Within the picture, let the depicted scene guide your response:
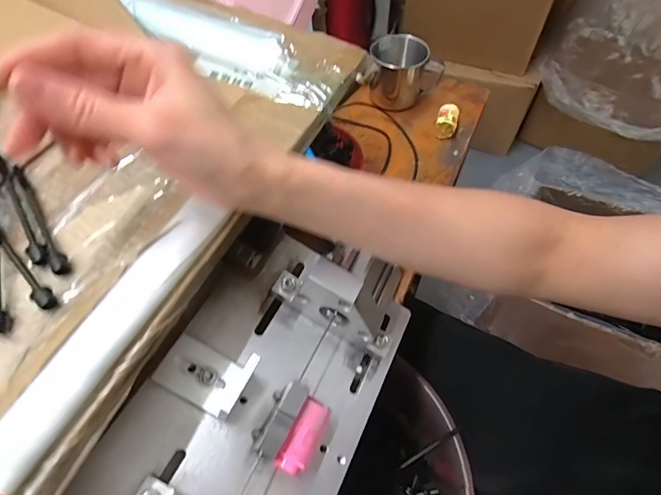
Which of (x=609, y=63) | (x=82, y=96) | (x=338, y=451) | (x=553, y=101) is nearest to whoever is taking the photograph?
(x=82, y=96)

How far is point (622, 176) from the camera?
844 mm

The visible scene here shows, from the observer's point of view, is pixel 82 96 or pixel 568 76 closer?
pixel 82 96

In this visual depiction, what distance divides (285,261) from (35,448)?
0.693 ft

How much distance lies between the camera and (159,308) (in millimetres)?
225

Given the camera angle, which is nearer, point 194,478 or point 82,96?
point 82,96

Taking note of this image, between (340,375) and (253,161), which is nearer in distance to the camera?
(253,161)

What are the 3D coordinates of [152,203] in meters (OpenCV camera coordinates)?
(-0.119, -0.029, 0.262)

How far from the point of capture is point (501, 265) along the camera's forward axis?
27.3cm

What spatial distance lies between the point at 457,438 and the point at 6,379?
0.45 m

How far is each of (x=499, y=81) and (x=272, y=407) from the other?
1.37m

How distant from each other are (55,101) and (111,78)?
3.3cm

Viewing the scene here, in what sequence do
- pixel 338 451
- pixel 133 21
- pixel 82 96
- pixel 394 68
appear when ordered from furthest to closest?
pixel 394 68, pixel 133 21, pixel 338 451, pixel 82 96

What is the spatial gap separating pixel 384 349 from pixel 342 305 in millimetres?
67

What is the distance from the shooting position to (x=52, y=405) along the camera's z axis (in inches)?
7.42

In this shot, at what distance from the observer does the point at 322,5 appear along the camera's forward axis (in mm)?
1576

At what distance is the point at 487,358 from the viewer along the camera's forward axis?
19.33 inches

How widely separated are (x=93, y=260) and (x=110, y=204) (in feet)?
0.14

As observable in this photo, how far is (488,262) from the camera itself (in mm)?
271

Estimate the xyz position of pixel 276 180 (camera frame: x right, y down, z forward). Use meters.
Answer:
(-0.030, -0.036, 0.215)

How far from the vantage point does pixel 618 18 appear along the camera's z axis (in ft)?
4.19

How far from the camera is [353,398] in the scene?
313 mm

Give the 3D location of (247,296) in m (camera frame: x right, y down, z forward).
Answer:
(-0.069, 0.041, 0.328)
